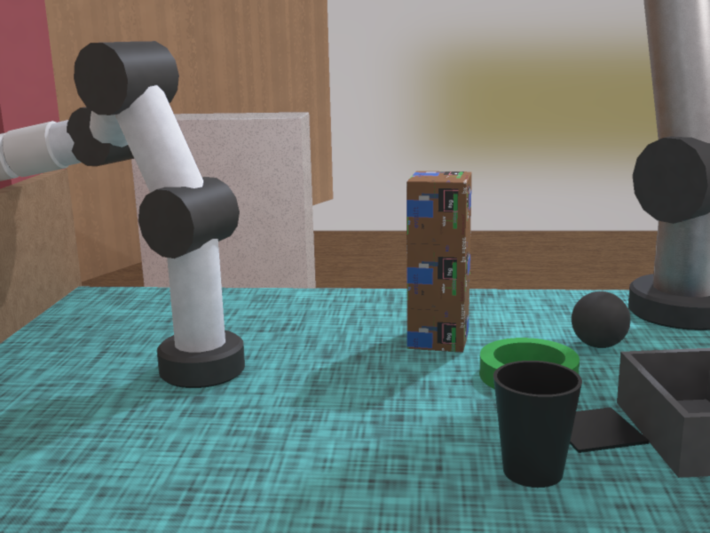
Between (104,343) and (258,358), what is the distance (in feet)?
0.676

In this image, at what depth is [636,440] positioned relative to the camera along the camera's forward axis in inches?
28.25

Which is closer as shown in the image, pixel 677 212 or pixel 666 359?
pixel 666 359

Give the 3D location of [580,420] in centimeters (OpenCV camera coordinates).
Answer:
(21.5, 14.6, 75.6)

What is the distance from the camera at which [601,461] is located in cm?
69.0

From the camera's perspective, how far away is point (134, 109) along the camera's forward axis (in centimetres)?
80.8

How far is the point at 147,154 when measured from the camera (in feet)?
2.667

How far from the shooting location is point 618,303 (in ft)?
2.976

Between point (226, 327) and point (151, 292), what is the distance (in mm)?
203

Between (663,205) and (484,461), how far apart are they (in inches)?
17.97

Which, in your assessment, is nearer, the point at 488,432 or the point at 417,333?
the point at 488,432

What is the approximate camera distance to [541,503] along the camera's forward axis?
0.632 metres

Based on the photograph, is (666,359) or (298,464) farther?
(666,359)

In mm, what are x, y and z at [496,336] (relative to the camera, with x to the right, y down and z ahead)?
(174, 86, 978)

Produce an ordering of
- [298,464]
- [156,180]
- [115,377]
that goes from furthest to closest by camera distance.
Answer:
[115,377]
[156,180]
[298,464]

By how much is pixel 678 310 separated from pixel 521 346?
23.0cm

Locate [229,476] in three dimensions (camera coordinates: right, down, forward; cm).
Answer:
(-10.7, 17.9, 68.0)

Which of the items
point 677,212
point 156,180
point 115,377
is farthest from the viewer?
point 677,212

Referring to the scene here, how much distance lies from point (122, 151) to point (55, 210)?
0.215 metres

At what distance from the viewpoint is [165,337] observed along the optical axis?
3.278ft

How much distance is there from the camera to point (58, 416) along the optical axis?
31.33 inches

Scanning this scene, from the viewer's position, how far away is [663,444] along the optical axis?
2.263 feet

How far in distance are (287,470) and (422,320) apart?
0.301 meters
